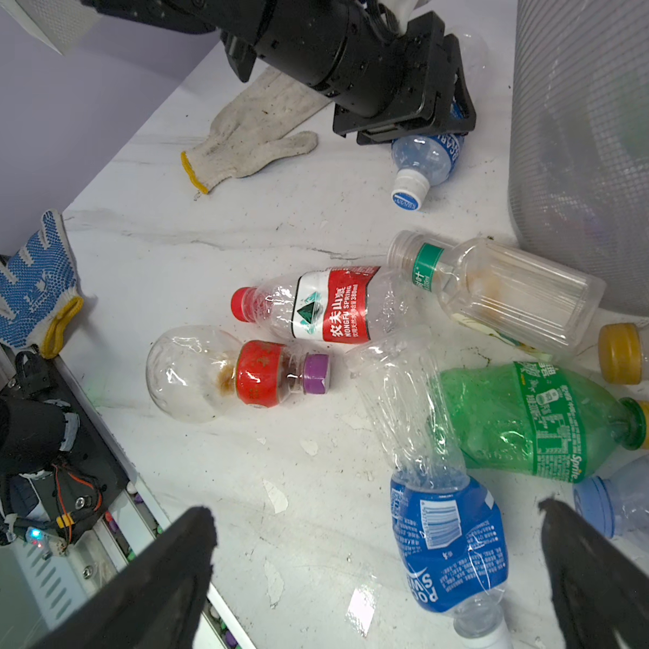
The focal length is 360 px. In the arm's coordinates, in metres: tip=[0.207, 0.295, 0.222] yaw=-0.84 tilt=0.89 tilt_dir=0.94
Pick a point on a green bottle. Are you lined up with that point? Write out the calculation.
Green bottle: at (532, 421)
Spot straight below the gripper: (425, 496)
Gap right in the picture ≈ 0.069 m
Gap up in the picture ≈ 0.040 m
Picture right, in the arm's axes = (cos(yaw), sin(yaw)) = (cos(-0.84), sin(-0.84)) = (0.667, -0.745)
Picture up, in the arm's axes = (-sin(yaw), cos(yaw)) = (0.745, 0.667)
Move = gap right * picture right + gap up * picture up = 0.069 * (0.667, -0.745) + 0.040 * (0.745, 0.667) = (0.076, -0.025) m
Goal = tip + move = (0.207, 0.295) + (0.076, -0.025) = (0.283, 0.270) m
Length of the move = sqrt(0.076^2 + (-0.025)^2) = 0.080 m
Lined up (within 0.02 m)? 0.080 >= 0.02, so no
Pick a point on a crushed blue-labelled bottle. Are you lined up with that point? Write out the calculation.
Crushed blue-labelled bottle: at (449, 538)
Spot straight below the gripper: (425, 496)
Gap right in the picture ≈ 0.012 m
Gap up in the picture ≈ -0.023 m
Picture right, in the arm's axes = (cos(yaw), sin(yaw)) = (cos(-0.84), sin(-0.84)) = (0.667, -0.745)
Picture up, in the arm's axes = (-sin(yaw), cos(yaw)) = (0.745, 0.667)
Move = gap right * picture right + gap up * picture up = 0.012 * (0.667, -0.745) + (-0.023) * (0.745, 0.667) = (-0.009, -0.024) m
Goal = tip + move = (0.207, 0.295) + (-0.009, -0.024) = (0.198, 0.271) m
Length of the move = sqrt((-0.009)^2 + (-0.024)^2) = 0.026 m
Lined up (within 0.02 m)? 0.026 >= 0.02, so no
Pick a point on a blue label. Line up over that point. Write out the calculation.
Blue label: at (449, 144)
Spot straight below the gripper: (425, 496)
Gap right in the picture ≈ 0.037 m
Gap up in the picture ≈ 0.260 m
Picture right, in the arm's axes = (cos(yaw), sin(yaw)) = (cos(-0.84), sin(-0.84)) = (0.667, -0.745)
Picture up, in the arm's axes = (-sin(yaw), cos(yaw)) = (0.745, 0.667)
Move = gap right * picture right + gap up * picture up = 0.037 * (0.667, -0.745) + 0.260 * (0.745, 0.667) = (0.218, 0.146) m
Goal = tip + move = (0.207, 0.295) + (0.218, 0.146) = (0.425, 0.441) m
Length of the move = sqrt(0.218^2 + 0.146^2) = 0.262 m
Lined up before moving (within 0.02 m)? 0.262 >= 0.02, so no
